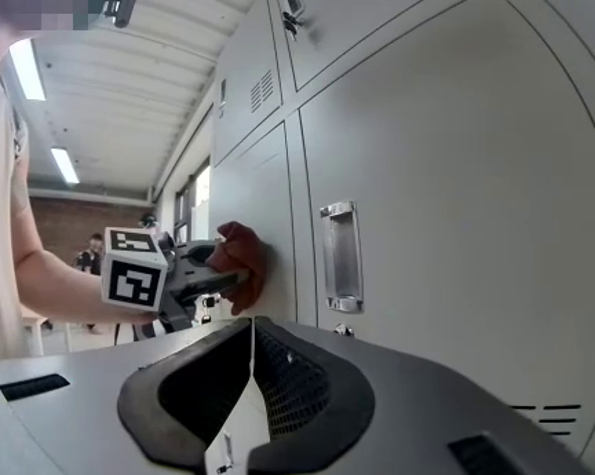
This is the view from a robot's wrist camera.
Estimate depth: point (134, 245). Approximately 18.1 centimetres
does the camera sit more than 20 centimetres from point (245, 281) Yes
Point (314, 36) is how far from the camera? Approximately 23.1 centimetres
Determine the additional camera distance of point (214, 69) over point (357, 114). Approximately 125.3 centimetres
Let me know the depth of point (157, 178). Approximately 313.6 centimetres
